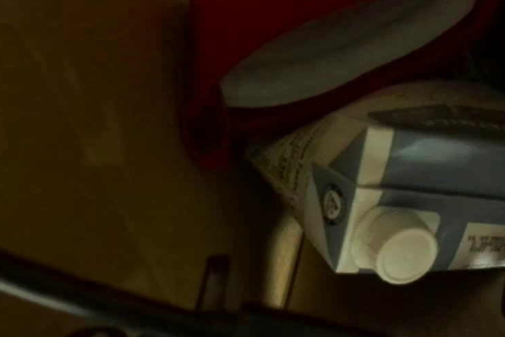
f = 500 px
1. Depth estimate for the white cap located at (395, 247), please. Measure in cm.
18.7
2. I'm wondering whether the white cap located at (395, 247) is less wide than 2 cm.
no
